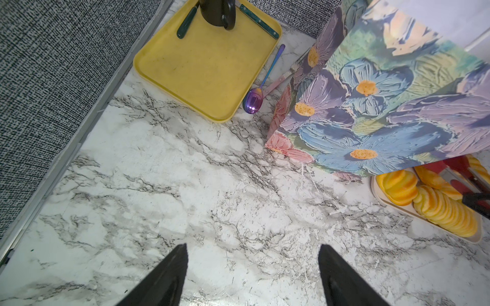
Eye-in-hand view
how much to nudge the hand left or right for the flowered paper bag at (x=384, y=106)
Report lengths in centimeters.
13.9 to the right
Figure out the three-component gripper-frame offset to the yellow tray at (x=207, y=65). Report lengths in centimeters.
9.4 to the left, 8.4 up, 35.4 forward
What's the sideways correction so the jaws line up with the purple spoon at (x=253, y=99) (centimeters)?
0.7 to the right
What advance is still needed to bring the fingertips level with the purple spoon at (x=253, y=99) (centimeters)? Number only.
31.3
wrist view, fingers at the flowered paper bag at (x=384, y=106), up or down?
up
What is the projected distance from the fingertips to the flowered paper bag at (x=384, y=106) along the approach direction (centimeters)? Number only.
11.8
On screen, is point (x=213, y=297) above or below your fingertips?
below
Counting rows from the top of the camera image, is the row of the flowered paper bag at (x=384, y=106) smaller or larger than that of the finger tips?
smaller
